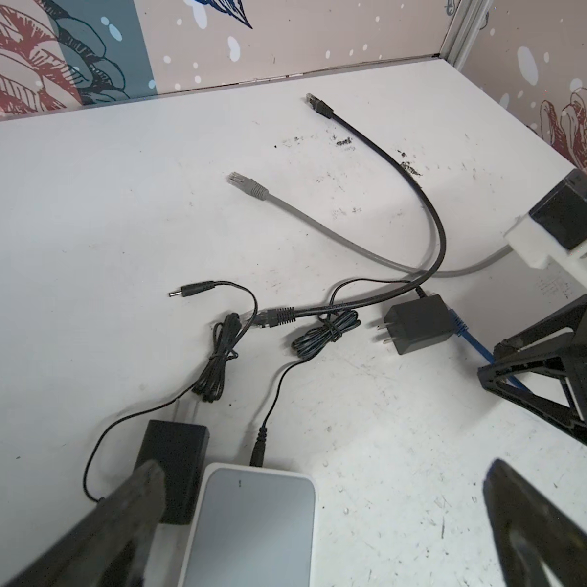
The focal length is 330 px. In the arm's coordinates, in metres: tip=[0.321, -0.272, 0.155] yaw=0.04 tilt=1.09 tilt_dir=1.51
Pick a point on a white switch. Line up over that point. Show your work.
White switch: at (256, 529)
Spot straight below the gripper: (280, 508)
Gap right in the image ≈ -0.013 m
Gap up in the image ≈ -0.009 m
Image right, in the arm's axes = (cos(yaw), sin(yaw)) = (cos(0.04), sin(0.04)) = (0.999, 0.040)
Image up, in the arm's axes = (-sin(yaw), cos(yaw)) = (-0.040, 0.999)
Move = gap right * image right + gap up * image up = -0.013 * (0.999, 0.040) + (-0.009) * (-0.040, 0.999) = (-0.013, -0.010) m
Target = tip + move = (0.321, -0.272) + (-0.013, -0.010) = (0.308, -0.282) m
Distance to move = sqrt((-0.013)^2 + (-0.010)^2) = 0.016 m
Lined up before the move (within 0.02 m)? 0.016 < 0.02, so yes
